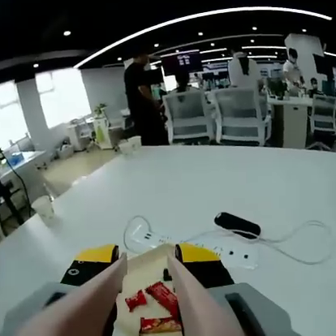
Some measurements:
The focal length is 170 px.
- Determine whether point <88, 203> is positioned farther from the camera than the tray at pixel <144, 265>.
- Yes.
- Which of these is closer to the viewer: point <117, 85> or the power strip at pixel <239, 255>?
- The power strip at pixel <239, 255>.
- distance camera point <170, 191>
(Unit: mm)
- About 551 mm.
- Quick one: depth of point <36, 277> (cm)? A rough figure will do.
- About 26 cm.
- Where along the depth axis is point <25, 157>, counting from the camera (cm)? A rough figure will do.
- About 178 cm.
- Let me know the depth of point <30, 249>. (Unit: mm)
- About 348 mm.
